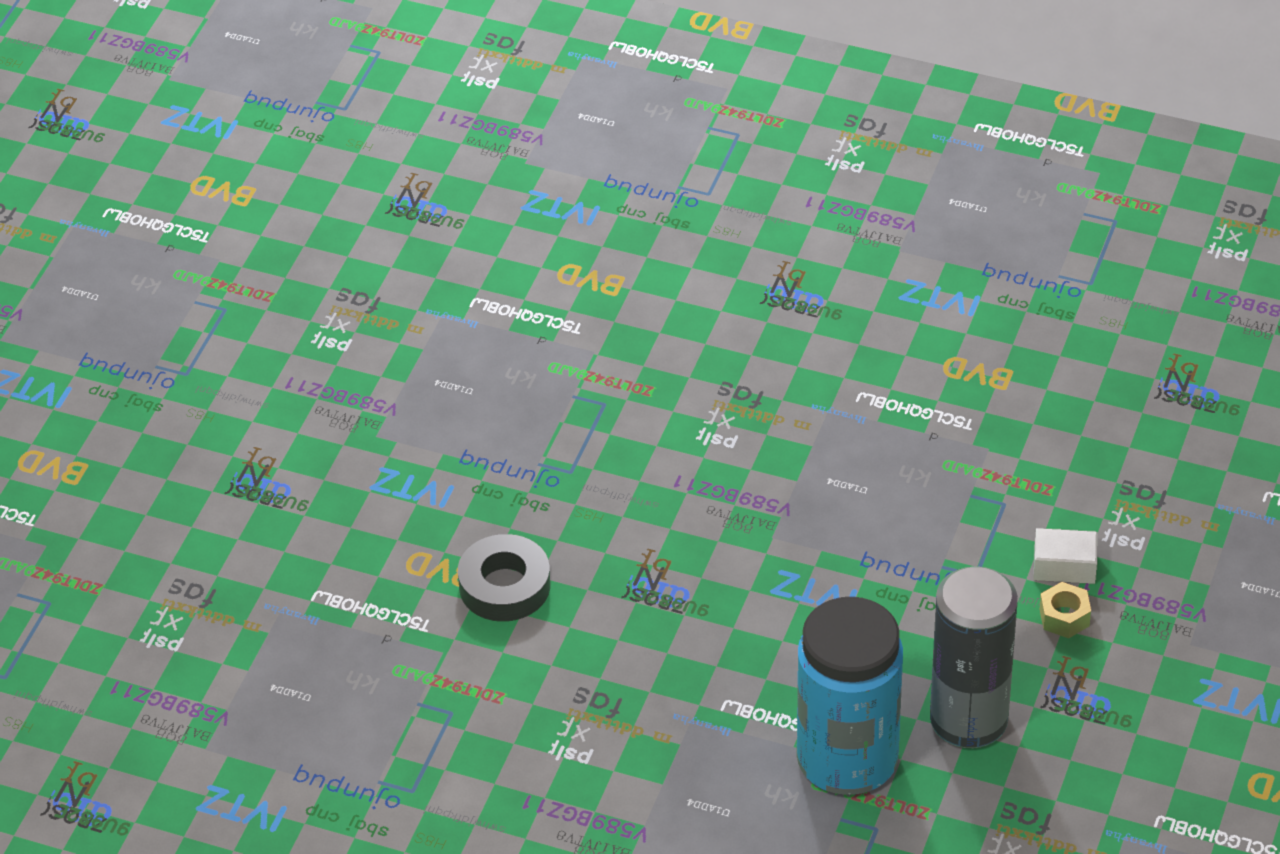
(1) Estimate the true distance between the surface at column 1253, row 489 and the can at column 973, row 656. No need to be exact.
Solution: 1 ft
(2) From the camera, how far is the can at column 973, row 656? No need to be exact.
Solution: 8 ft
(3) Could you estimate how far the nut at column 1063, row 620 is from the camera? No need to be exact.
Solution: 9 ft
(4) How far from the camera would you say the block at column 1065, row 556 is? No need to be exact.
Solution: 9 ft
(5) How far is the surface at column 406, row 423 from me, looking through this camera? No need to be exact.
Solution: 9 ft
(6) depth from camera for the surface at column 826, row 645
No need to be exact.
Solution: 8 ft
